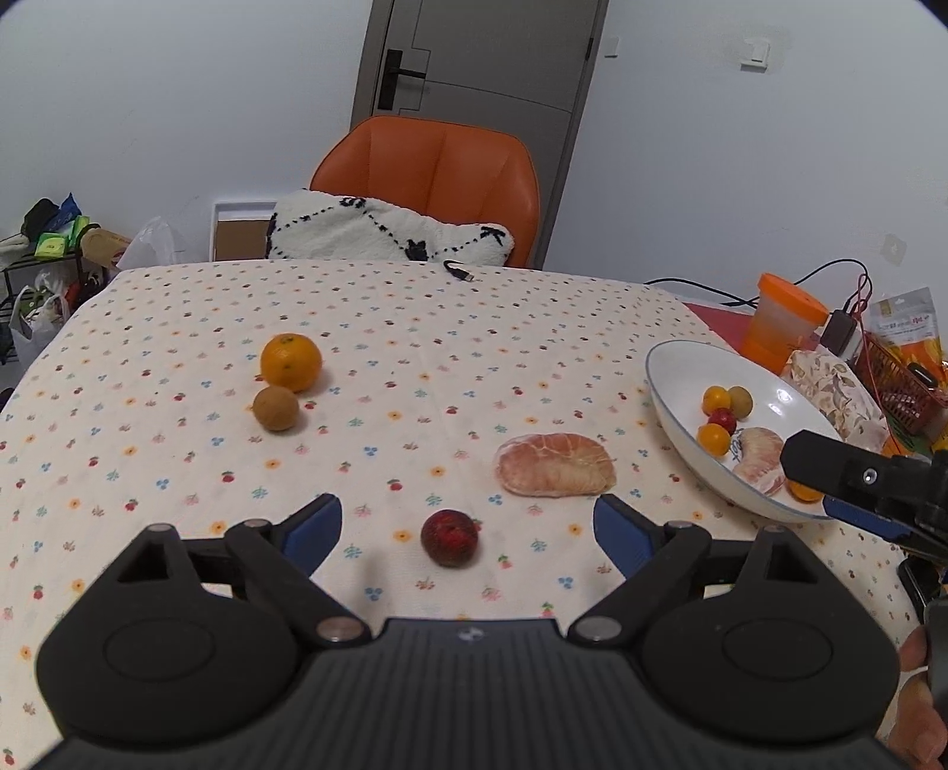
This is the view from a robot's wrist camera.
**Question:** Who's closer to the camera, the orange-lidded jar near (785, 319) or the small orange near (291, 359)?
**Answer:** That would be the small orange.

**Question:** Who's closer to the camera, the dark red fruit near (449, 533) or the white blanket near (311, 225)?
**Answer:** That would be the dark red fruit.

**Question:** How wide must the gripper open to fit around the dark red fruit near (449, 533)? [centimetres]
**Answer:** I'd put it at 2.4 centimetres.

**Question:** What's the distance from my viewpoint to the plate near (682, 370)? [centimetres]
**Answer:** I'd estimate 32.7 centimetres.

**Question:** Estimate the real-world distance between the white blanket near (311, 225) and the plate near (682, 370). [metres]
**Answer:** ~0.645 metres

